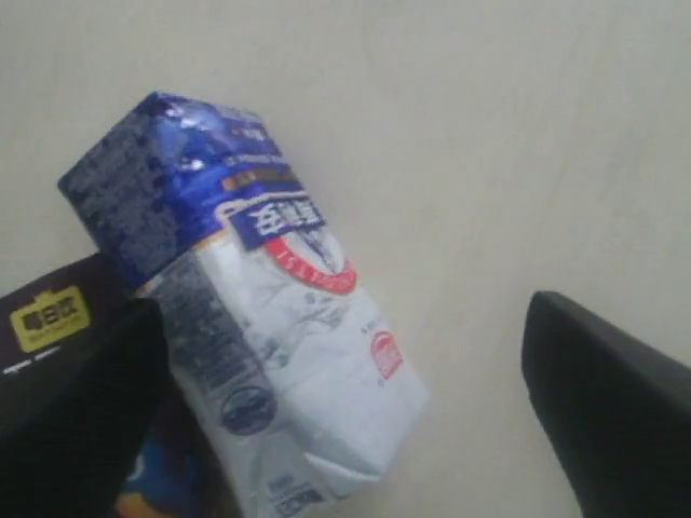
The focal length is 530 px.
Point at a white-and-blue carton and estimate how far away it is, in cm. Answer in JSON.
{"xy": [271, 325], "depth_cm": 12.0}
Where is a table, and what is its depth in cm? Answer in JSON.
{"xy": [486, 162], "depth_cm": 16.8}
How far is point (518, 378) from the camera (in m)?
0.161
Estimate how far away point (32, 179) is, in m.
0.190
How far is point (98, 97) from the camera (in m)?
0.190
